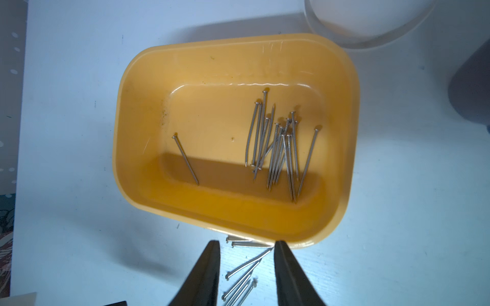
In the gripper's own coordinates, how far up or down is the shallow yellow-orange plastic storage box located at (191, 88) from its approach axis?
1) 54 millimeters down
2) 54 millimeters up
2
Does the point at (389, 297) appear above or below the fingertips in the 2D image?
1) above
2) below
2
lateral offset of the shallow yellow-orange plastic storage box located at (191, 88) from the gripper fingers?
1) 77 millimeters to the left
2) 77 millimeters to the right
1
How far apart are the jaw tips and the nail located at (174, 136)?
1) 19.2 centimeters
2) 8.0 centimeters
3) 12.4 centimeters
1
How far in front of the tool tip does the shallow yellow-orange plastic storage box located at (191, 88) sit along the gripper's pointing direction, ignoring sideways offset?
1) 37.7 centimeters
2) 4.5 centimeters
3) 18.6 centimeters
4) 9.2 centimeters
3
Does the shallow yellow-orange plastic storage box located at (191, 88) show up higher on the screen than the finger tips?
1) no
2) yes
2
